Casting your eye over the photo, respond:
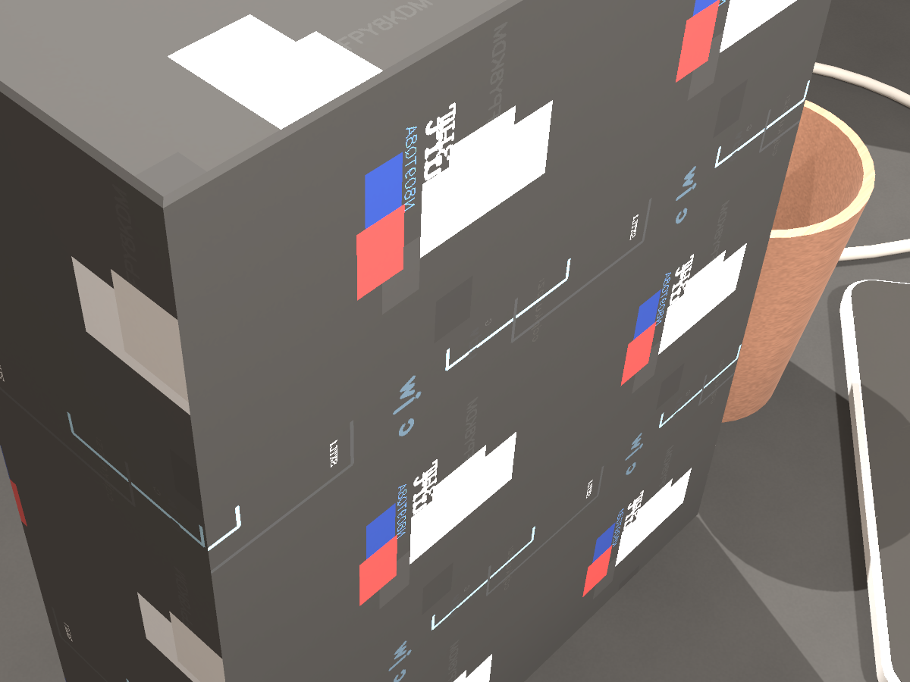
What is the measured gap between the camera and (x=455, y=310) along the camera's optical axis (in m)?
0.235

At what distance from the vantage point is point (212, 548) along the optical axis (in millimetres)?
217

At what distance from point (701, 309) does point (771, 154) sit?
0.038 metres

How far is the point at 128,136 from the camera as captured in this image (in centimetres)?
17.7

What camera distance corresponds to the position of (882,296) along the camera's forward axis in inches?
18.00

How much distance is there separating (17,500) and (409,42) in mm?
129

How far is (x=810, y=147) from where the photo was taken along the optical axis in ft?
1.337

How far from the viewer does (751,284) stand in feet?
1.106

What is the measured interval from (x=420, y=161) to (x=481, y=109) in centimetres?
1.3

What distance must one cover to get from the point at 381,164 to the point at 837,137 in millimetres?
233

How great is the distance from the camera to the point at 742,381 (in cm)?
41.3

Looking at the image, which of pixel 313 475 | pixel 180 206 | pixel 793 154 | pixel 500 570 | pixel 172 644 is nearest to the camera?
pixel 180 206

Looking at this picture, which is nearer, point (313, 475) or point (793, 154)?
point (313, 475)

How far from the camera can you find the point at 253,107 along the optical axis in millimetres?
182

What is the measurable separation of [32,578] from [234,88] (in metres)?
0.232

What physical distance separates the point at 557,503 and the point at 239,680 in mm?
94

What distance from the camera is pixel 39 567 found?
0.285 m

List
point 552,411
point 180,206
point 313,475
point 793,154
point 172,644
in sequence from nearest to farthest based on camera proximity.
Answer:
point 180,206 → point 313,475 → point 172,644 → point 552,411 → point 793,154

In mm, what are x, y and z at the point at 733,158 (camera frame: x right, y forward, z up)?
(56, 290, 36)

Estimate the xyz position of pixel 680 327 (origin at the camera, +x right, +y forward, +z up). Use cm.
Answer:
(4.9, 31.7, 0.3)

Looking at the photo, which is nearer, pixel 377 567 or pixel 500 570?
pixel 377 567

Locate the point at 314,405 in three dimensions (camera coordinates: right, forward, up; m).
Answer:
(-0.021, 0.217, -0.010)

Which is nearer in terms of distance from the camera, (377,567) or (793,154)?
(377,567)
